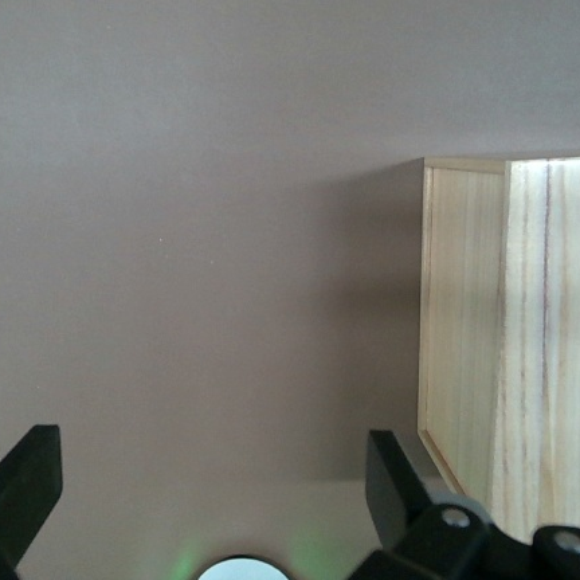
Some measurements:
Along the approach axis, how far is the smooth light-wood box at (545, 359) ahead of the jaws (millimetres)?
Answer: 248
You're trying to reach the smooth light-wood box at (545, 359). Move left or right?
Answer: right
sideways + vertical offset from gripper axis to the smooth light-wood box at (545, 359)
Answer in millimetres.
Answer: right: 249, down: 36
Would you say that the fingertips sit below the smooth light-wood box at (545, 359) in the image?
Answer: yes
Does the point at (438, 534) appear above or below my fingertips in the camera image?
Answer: below
